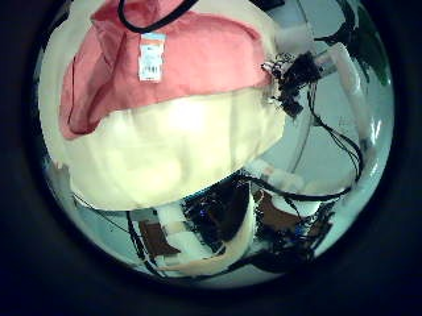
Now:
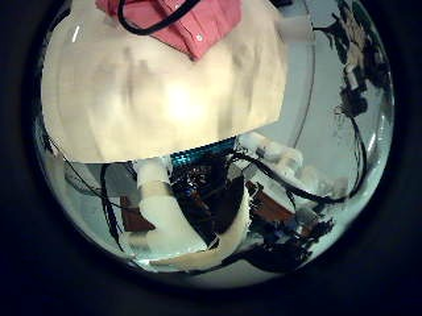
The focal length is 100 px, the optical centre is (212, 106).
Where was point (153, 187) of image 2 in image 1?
[175, 226]
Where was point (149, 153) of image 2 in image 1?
[166, 200]
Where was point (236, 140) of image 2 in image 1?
[241, 169]
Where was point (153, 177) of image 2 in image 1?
[174, 218]
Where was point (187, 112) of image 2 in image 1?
[192, 169]
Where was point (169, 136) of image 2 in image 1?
[179, 188]
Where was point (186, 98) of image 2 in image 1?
[188, 160]
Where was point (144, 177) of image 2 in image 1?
[166, 219]
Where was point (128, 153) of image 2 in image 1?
[148, 203]
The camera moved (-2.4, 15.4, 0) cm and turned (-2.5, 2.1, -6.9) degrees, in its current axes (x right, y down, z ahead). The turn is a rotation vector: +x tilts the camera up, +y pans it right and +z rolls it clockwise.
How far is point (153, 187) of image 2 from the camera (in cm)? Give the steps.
Same point in image 1: (175, 226)
Lens distortion: too large to triangulate
Depth ≈ 16.7 cm
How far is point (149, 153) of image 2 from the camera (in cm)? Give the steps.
Same point in image 1: (166, 200)
Lens distortion: too large to triangulate
Depth ≈ 23.5 cm
